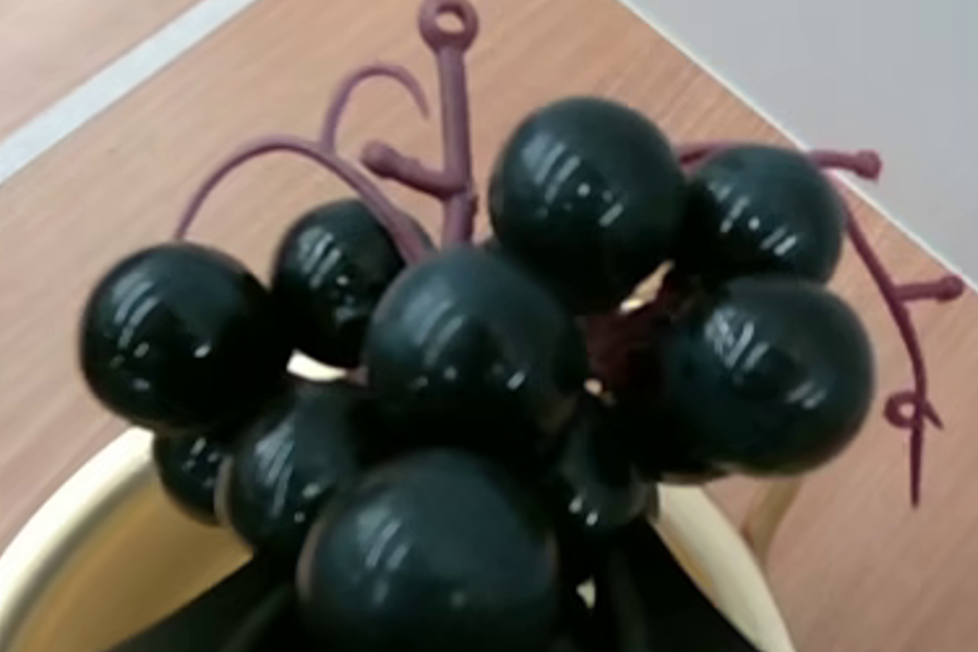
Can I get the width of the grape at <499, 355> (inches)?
~0.8 inches.
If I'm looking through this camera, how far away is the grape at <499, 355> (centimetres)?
~9.5 centimetres.
